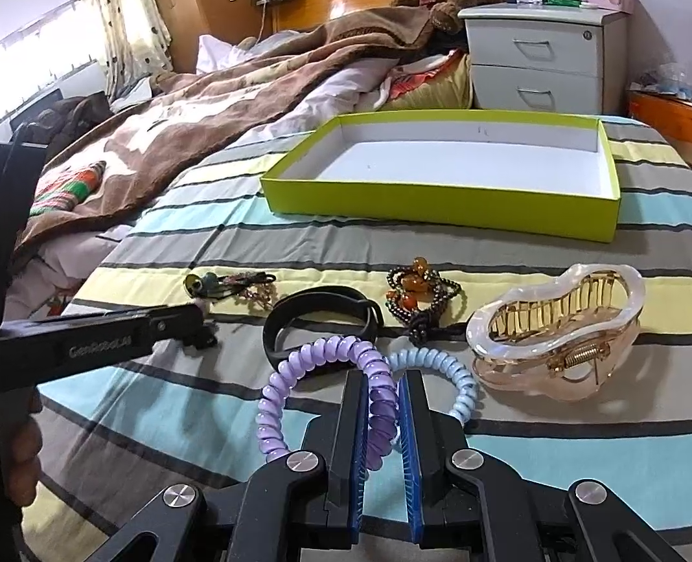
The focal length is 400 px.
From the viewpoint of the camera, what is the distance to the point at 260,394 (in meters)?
0.20

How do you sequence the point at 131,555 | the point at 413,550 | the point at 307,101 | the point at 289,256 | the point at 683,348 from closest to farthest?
the point at 131,555 → the point at 413,550 → the point at 683,348 → the point at 289,256 → the point at 307,101

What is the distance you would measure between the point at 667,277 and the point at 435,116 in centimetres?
26.8

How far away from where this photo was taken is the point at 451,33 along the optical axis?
1.01 metres

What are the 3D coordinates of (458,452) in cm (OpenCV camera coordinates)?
(2.3, 3.6, 7.4)

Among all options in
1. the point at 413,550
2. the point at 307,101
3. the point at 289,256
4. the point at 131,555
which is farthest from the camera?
the point at 307,101

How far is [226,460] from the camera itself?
176 millimetres

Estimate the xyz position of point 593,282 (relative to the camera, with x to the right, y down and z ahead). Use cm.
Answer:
(11.8, 0.1, 16.5)

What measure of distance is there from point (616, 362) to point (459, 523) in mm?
137

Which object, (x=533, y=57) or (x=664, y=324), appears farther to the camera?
(x=533, y=57)

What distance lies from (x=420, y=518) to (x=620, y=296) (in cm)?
19.1

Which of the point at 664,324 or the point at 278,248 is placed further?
the point at 278,248

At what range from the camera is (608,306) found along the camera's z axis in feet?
0.57

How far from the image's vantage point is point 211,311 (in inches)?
10.45

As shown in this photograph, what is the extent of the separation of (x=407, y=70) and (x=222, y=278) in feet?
3.13

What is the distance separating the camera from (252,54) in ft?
5.29

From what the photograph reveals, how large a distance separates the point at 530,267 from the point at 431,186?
0.274 feet

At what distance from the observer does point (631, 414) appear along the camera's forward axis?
0.14m

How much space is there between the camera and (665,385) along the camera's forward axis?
140 millimetres

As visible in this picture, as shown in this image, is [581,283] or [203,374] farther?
[203,374]

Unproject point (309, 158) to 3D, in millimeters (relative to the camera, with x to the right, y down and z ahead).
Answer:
(-38, -121, 384)

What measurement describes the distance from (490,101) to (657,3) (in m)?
0.73

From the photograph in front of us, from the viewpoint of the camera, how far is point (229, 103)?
1.08 metres
